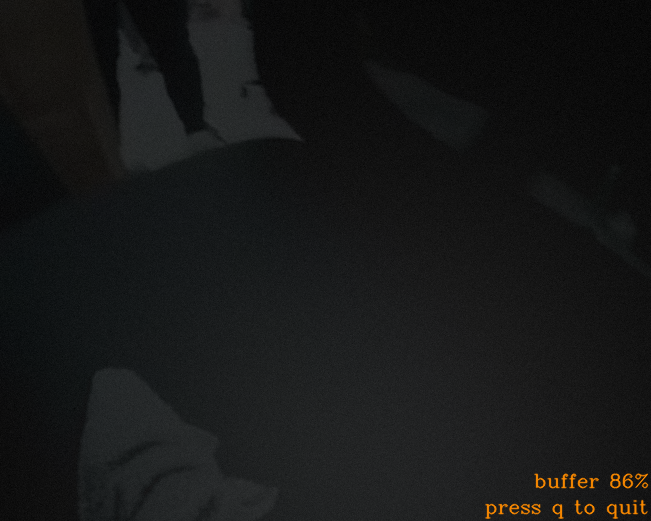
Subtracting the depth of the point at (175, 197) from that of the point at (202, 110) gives 110.5 cm.
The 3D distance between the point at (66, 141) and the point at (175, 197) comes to 52.1 cm.
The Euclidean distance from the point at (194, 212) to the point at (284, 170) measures 8.1 cm.
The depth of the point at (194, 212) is 21.2 cm.
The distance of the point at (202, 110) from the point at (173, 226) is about 129.0 cm.
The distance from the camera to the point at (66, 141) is 55.7 cm.
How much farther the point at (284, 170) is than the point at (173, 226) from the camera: 7.2 cm.
